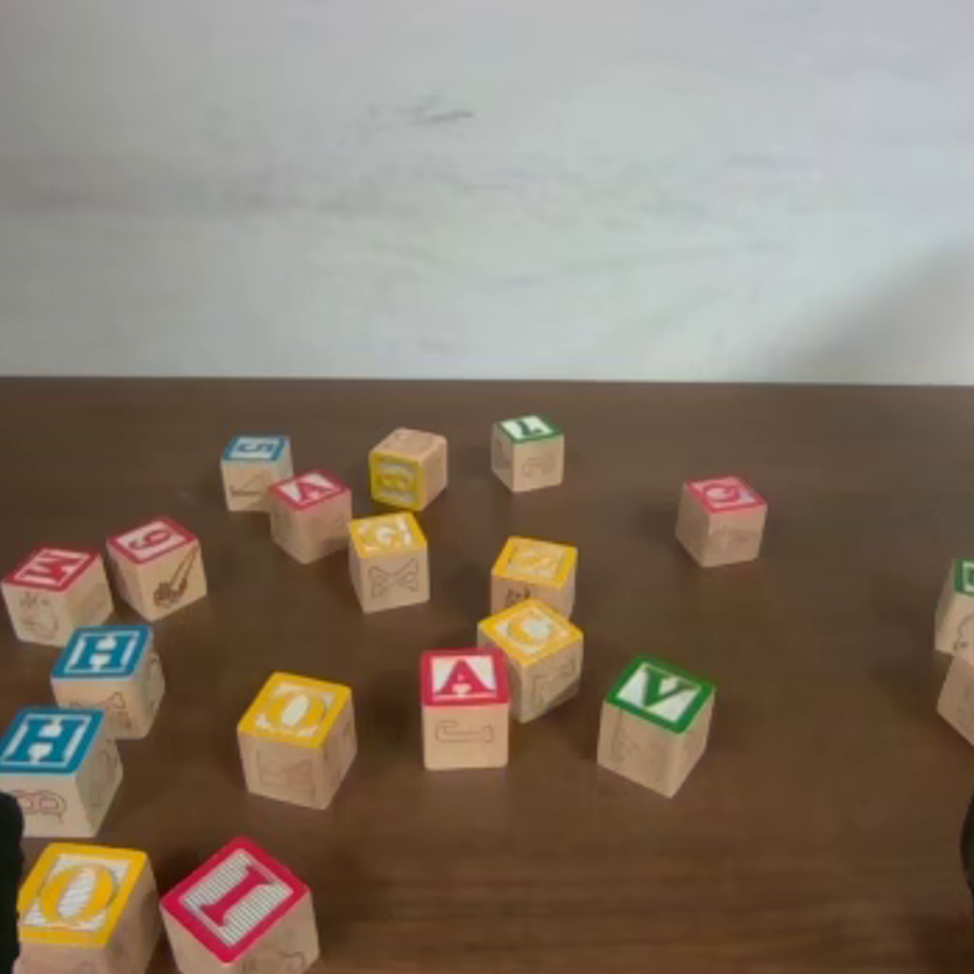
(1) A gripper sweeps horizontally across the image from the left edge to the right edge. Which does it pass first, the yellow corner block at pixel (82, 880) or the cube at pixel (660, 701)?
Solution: the yellow corner block
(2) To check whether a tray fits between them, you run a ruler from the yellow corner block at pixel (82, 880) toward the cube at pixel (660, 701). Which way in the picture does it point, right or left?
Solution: right
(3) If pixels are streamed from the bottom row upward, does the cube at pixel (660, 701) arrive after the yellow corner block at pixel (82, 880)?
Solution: yes
